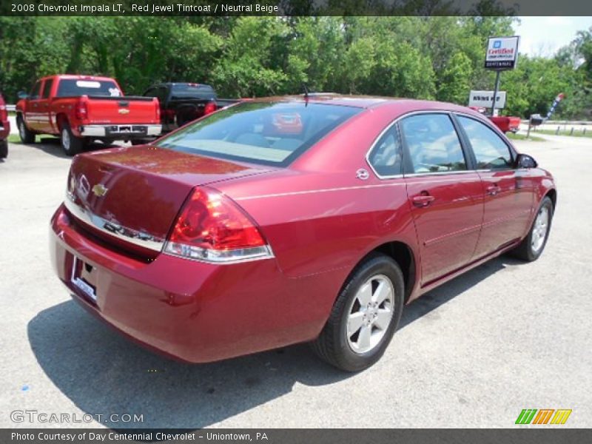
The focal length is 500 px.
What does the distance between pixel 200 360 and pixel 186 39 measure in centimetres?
2656

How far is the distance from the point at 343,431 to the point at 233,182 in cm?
137

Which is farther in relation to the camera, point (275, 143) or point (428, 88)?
point (428, 88)

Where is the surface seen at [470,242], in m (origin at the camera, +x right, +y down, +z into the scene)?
(1.36, 0.16, 3.88)

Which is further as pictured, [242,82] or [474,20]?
[474,20]

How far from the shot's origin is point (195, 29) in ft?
86.0

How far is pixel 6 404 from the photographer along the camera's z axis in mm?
2572

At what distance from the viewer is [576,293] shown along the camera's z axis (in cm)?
456

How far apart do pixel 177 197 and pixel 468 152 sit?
8.32ft

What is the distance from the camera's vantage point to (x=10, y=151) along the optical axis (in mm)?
12203

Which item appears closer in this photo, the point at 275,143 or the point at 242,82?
the point at 275,143

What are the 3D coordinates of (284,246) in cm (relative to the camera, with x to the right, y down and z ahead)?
(-6, 12, 243)

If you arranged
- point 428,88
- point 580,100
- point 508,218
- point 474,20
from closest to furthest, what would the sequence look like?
point 508,218 → point 428,88 → point 474,20 → point 580,100

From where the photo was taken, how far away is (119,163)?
9.21 feet

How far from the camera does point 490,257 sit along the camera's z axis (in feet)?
14.5

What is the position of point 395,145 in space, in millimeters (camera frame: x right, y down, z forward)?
(653, -502, 3252)

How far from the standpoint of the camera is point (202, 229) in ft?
7.46

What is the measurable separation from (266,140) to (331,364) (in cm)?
145

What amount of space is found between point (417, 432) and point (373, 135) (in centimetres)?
171

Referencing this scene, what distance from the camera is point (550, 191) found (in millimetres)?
5387

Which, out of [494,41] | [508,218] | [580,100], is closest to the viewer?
[508,218]

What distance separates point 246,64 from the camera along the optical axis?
27.6 metres

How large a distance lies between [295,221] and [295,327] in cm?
56
